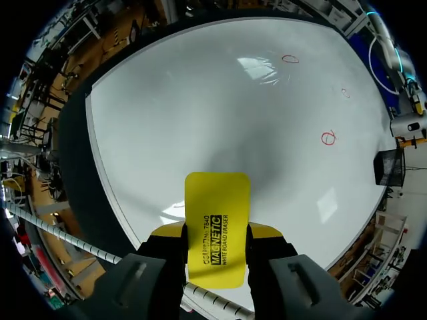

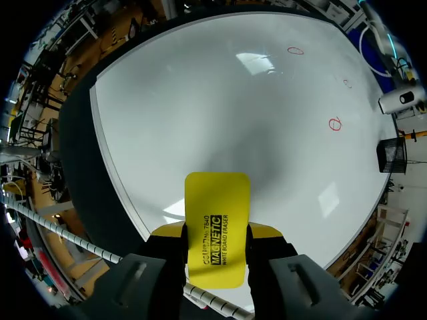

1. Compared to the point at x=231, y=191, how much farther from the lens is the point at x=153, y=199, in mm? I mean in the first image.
73
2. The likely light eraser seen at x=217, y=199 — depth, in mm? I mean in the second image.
91
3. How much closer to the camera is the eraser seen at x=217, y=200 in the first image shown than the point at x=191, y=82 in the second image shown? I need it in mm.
76
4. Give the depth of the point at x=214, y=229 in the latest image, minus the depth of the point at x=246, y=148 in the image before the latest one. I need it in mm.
-84
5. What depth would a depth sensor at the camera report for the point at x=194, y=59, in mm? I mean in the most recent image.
168
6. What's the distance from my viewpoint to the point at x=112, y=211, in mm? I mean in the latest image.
161
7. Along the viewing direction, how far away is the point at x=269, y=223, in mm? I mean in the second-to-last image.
168
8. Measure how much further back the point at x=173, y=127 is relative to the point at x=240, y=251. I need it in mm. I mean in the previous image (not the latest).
85
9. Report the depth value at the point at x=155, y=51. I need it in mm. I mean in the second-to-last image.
176
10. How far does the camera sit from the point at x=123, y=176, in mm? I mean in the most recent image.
162
